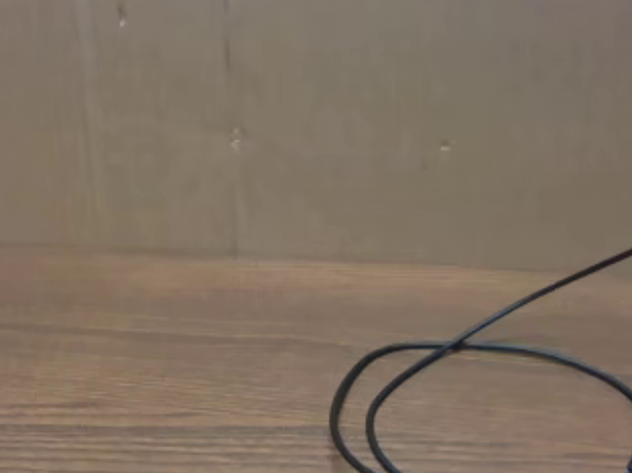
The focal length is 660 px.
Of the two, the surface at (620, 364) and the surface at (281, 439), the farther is the surface at (620, 364).
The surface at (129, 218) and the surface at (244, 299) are 17.8 centimeters apart.
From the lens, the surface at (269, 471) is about 36.8 centimeters away.
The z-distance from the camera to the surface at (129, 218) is 66.8 centimeters.
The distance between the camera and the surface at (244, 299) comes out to 56.9 centimeters.
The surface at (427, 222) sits 62.4 centimeters from the camera.
